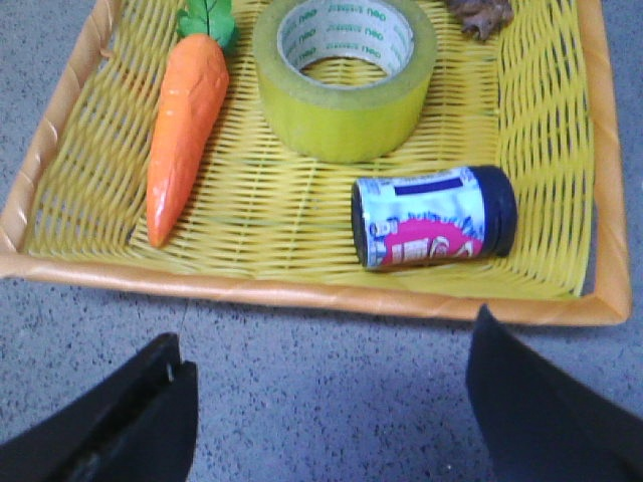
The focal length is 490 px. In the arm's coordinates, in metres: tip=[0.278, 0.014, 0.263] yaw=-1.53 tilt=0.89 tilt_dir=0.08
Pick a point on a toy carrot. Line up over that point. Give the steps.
Toy carrot: at (195, 79)
Going straight down, the gripper lands at: (346, 447)
Gap right in the picture ≈ -0.084 m
Gap up in the picture ≈ 0.207 m
Picture right, in the arm's axes = (cos(yaw), sin(yaw)) = (cos(-1.53), sin(-1.53)) = (0.041, -0.999)
Picture up, in the arm's axes = (-sin(yaw), cos(yaw)) = (0.999, 0.041)
Move = gap right · picture right + gap up · picture up = -0.084 · (0.041, -0.999) + 0.207 · (0.999, 0.041) = (0.203, 0.092) m
Target = tip + move = (0.278, 0.014) + (0.203, 0.092) = (0.481, 0.106) m
Distance to move = √(0.203² + 0.092²) = 0.223 m
Lined up already (within 0.02 m)? 0.223 ≥ 0.02, so no
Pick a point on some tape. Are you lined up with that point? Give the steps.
Tape: at (332, 123)
Going straight down, the gripper lands at: (346, 447)
Gap right in the picture ≈ 0.000 m
Gap up in the picture ≈ 0.164 m
Picture right, in the arm's axes = (cos(yaw), sin(yaw)) = (cos(-1.53), sin(-1.53)) = (0.041, -0.999)
Picture up, in the arm's axes = (-sin(yaw), cos(yaw)) = (0.999, 0.041)
Move = gap right · picture right + gap up · picture up = 0.000 · (0.041, -0.999) + 0.164 · (0.999, 0.041) = (0.164, 0.007) m
Target = tip + move = (0.278, 0.014) + (0.164, 0.007) = (0.442, 0.021) m
Distance to move = √(0.164² + 0.007²) = 0.164 m
Lined up (within 0.02 m)? 0.164 ≥ 0.02, so no
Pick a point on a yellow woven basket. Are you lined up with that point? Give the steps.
Yellow woven basket: at (520, 102)
Going straight down, the gripper lands at: (346, 447)
Gap right in the picture ≈ 0.118 m
Gap up in the picture ≈ 0.192 m
Picture right, in the arm's axes = (cos(yaw), sin(yaw)) = (cos(-1.53), sin(-1.53)) = (0.041, -0.999)
Picture up, in the arm's axes = (-sin(yaw), cos(yaw)) = (0.999, 0.041)
Move = gap right · picture right + gap up · picture up = 0.118 · (0.041, -0.999) + 0.192 · (0.999, 0.041) = (0.197, -0.110) m
Target = tip + move = (0.278, 0.014) + (0.197, -0.110) = (0.475, -0.096) m
Distance to move = √(0.197² + (-0.110)²) = 0.226 m
Lined up (within 0.02 m)? 0.226 ≥ 0.02, so no
